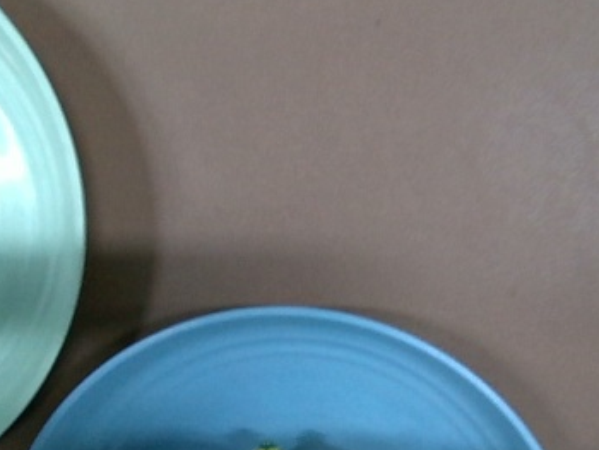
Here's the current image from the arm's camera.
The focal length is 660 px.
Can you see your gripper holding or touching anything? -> No, no gripper in view
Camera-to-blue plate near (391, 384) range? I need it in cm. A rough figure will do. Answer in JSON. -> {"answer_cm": 22}
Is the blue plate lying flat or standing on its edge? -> The blue plate is lying flat.
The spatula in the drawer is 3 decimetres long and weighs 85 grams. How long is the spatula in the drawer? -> The spatula is 3 decimetres long.
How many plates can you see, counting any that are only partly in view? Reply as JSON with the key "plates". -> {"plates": 2}
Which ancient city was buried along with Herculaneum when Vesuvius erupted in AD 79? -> Pompeii
